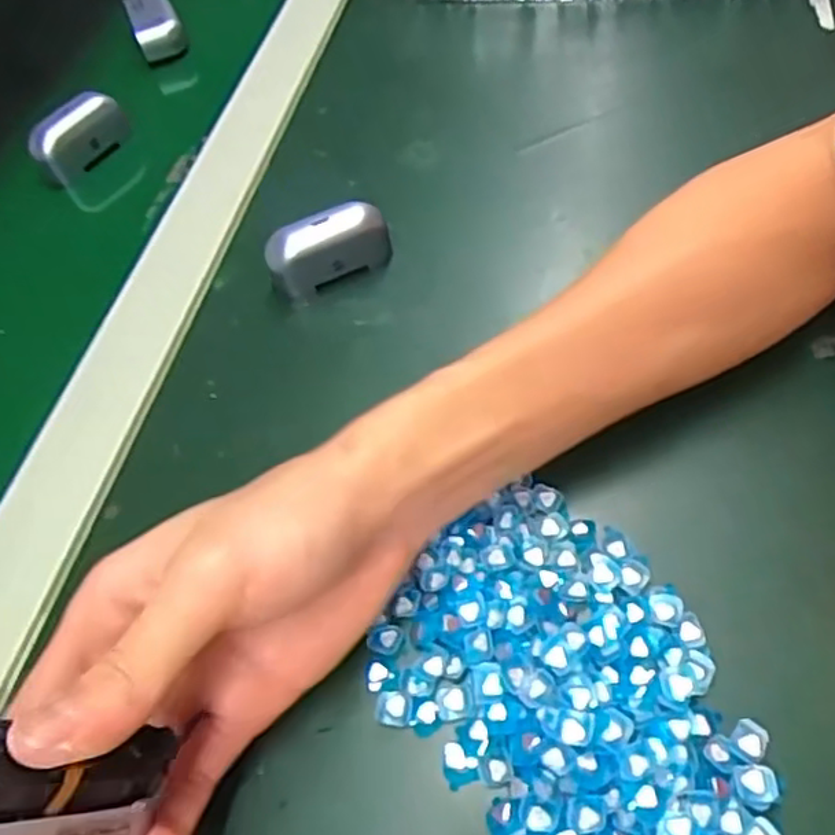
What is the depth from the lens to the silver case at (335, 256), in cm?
37.5
